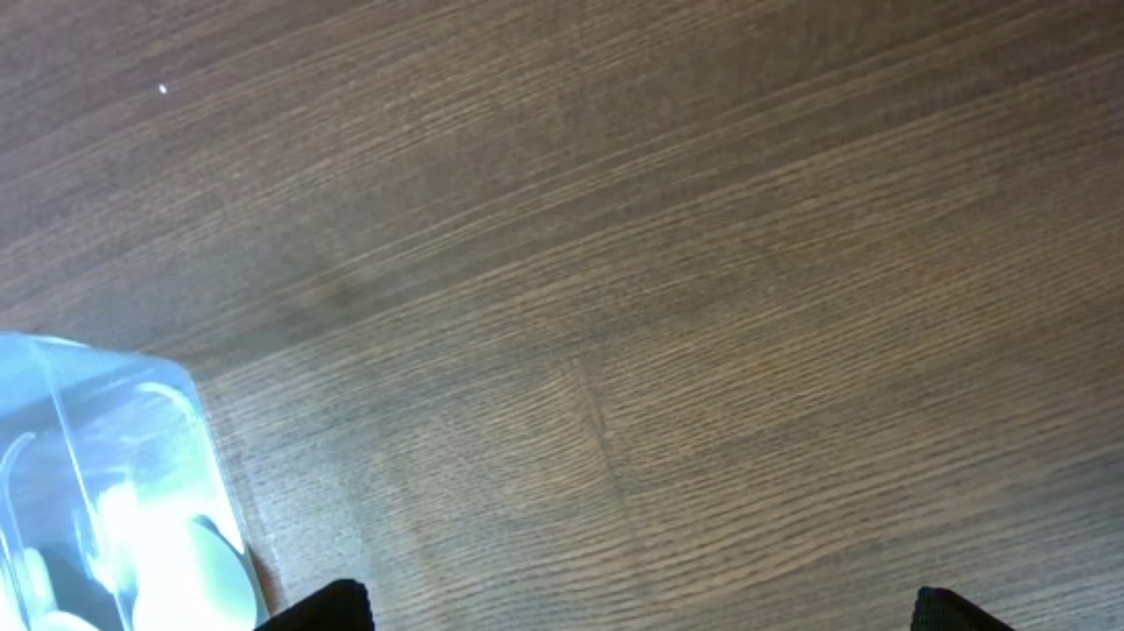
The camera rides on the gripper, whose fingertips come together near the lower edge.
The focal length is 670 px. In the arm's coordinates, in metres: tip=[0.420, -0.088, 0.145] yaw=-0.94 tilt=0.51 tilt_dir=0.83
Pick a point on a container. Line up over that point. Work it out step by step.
Container: at (119, 569)
Going straight down, the gripper lands at: (686, 493)
Error right in the image: about -0.235 m
Error up in the image: about -0.038 m
Image right, in the arm's axes = (cos(yaw), sin(yaw)) = (cos(-0.94), sin(-0.94)) = (0.590, -0.808)
Image up, in the arm's axes = (-sin(yaw), cos(yaw)) = (0.808, 0.590)
Move = error right * image right + error up * image up = -0.235 * (0.590, -0.808) + (-0.038) * (0.808, 0.590) = (-0.169, 0.167) m
Goal = tip + move = (0.420, -0.088) + (-0.169, 0.167) = (0.251, 0.079) m
Length of the move = sqrt((-0.169)^2 + 0.167^2) = 0.238 m
Lined up already (within 0.02 m)? 0.238 >= 0.02, so no
